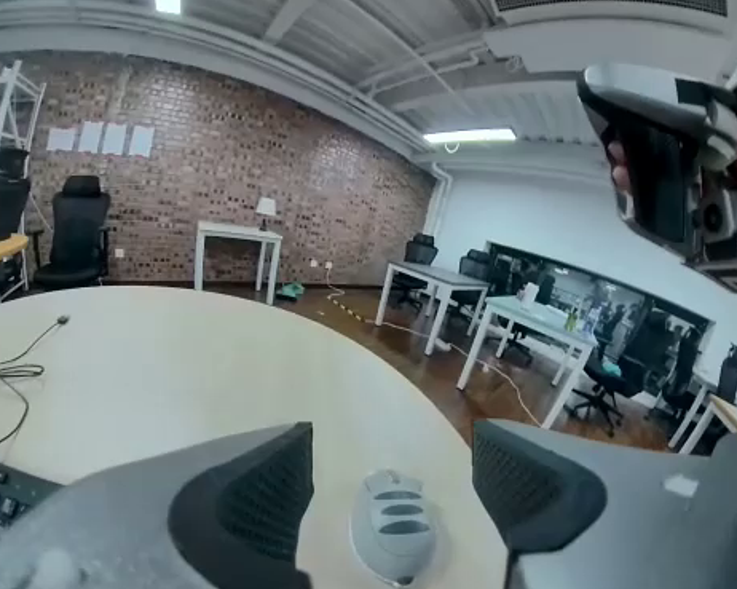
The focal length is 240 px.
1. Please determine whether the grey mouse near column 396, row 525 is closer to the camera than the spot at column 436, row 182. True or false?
true
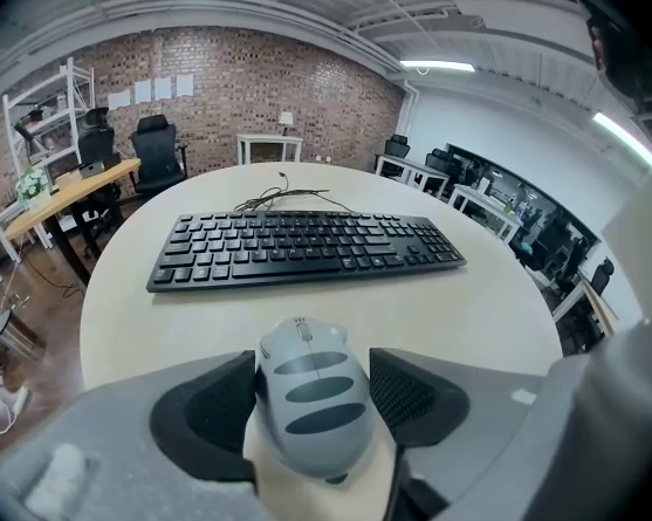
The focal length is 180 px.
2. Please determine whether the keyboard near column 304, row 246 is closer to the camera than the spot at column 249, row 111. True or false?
true
